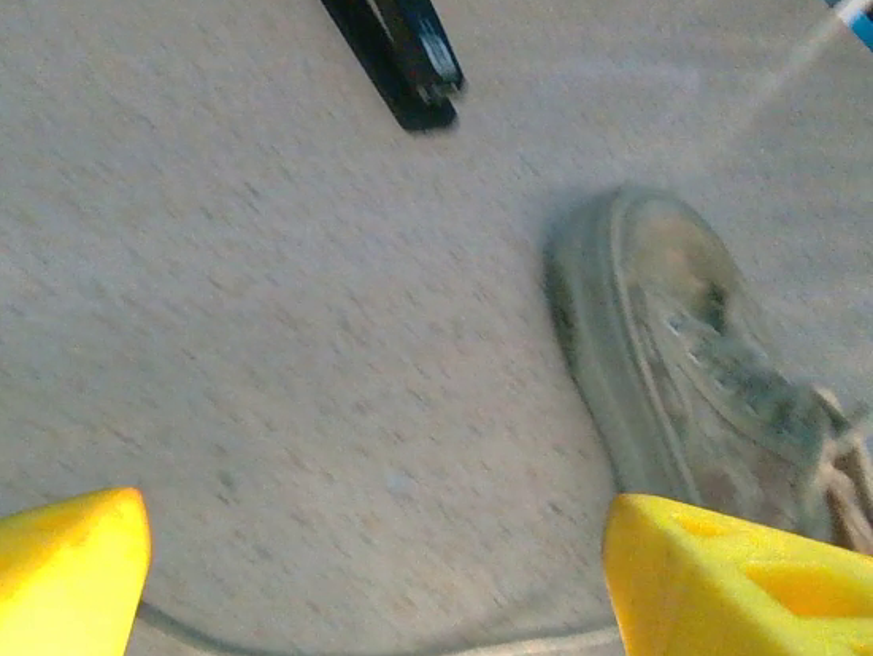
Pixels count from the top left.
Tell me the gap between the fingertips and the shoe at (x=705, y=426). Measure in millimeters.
191
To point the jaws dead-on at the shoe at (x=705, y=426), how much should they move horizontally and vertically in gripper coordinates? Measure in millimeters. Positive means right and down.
[126, 76]
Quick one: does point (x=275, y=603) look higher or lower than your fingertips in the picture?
lower
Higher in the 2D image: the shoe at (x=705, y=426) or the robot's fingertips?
the shoe at (x=705, y=426)
